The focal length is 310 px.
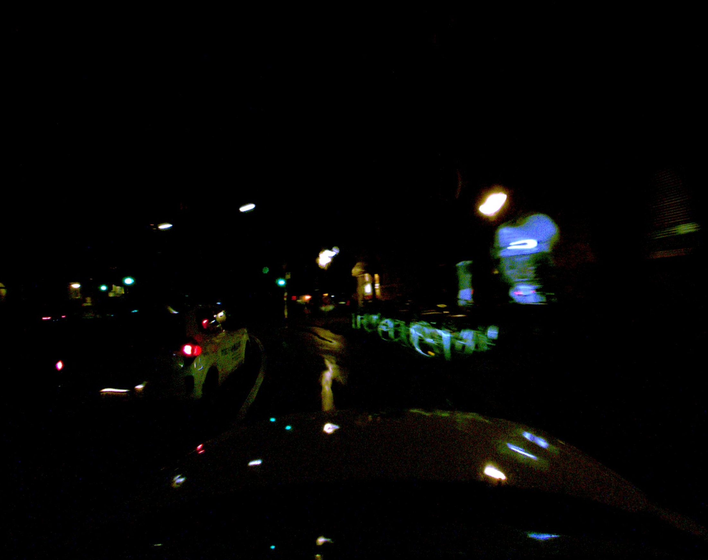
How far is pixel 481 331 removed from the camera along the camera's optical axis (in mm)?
6109

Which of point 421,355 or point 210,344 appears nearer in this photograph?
point 210,344

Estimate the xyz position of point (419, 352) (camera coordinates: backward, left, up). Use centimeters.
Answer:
(-651, -141, -152)

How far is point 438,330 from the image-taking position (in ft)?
20.6

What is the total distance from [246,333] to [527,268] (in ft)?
29.4

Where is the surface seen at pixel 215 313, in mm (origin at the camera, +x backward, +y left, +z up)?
(-5460, 2349, -573)

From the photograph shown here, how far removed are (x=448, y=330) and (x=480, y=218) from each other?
7.65 m

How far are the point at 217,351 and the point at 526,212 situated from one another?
404 inches

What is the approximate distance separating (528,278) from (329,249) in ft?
171

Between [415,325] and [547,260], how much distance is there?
17.3 ft

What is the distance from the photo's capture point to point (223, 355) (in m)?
4.92

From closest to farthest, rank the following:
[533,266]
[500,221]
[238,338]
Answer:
1. [238,338]
2. [533,266]
3. [500,221]

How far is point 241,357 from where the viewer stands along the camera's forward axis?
6081mm

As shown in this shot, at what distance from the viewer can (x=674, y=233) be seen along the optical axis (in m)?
6.24

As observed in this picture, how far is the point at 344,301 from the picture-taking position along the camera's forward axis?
30.7 metres

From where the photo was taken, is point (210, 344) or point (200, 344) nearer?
point (200, 344)

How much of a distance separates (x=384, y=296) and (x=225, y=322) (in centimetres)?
1401

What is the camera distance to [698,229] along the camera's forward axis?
559cm

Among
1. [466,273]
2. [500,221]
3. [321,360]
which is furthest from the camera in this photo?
[466,273]

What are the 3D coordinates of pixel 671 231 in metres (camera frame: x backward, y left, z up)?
(-6.25, -6.82, 1.04)

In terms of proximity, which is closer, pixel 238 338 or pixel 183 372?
pixel 183 372

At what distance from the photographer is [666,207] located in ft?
20.7

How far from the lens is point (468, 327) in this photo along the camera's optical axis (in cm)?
588
